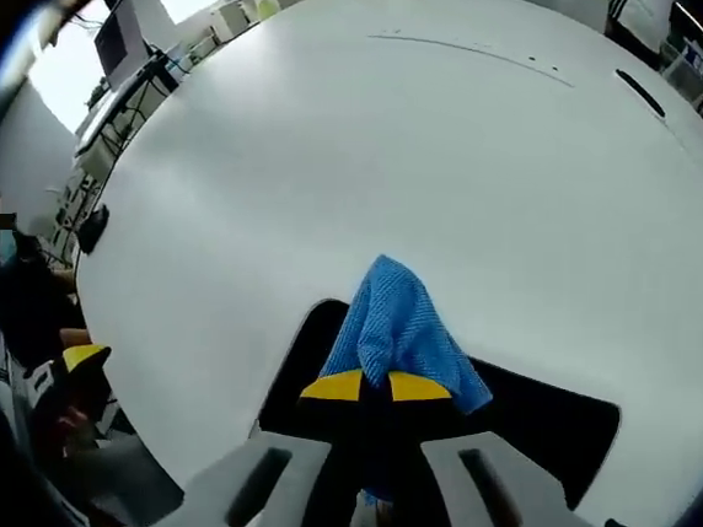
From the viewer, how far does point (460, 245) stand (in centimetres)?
15.1

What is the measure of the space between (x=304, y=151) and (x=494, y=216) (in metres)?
0.16

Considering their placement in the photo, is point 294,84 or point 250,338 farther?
point 294,84

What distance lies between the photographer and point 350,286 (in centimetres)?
15.7

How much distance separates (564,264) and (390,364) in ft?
0.44

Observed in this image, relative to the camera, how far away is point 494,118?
180 millimetres

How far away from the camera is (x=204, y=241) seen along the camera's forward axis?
0.20 metres

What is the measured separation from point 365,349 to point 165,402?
0.20 meters

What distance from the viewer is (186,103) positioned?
345 millimetres

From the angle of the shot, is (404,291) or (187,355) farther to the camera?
(187,355)

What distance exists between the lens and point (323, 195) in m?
0.19

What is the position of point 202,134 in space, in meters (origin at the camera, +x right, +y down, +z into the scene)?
(-0.201, -0.169, 0.271)

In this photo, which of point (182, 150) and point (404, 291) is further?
point (182, 150)

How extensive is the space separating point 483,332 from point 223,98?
430mm

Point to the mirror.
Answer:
(543,424)

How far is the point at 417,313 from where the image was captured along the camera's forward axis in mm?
116

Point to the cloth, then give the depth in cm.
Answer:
(390, 320), 11.3 cm

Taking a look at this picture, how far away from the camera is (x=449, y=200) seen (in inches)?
6.41

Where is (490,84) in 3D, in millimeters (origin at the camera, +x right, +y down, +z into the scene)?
(148, -192, 198)
